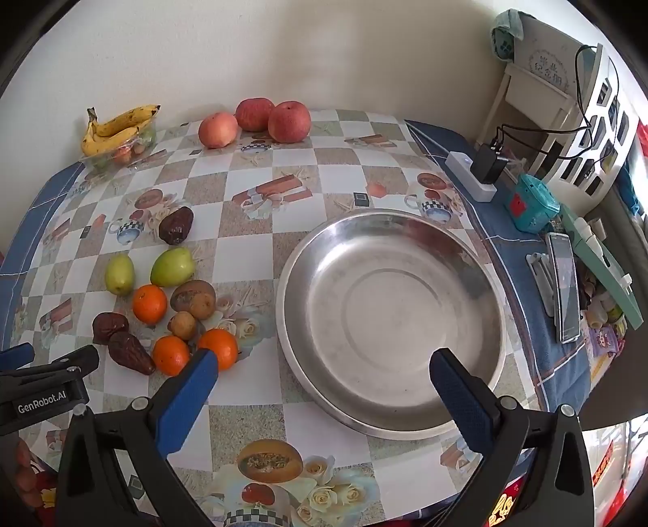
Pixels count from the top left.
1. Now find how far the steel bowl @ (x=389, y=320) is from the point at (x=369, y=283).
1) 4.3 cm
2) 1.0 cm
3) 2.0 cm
1
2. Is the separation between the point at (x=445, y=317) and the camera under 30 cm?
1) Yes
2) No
1
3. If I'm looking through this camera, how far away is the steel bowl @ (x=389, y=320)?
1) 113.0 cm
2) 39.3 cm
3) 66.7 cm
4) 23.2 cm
4
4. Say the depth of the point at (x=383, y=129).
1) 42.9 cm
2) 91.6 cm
1
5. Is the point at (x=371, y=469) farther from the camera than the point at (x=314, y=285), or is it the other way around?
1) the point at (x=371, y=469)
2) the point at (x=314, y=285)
2
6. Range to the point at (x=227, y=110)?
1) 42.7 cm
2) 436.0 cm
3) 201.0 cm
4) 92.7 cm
1
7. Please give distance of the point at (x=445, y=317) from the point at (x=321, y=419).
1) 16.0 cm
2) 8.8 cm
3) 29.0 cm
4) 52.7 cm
1
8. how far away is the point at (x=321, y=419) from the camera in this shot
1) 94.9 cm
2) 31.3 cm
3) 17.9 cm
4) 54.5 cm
3
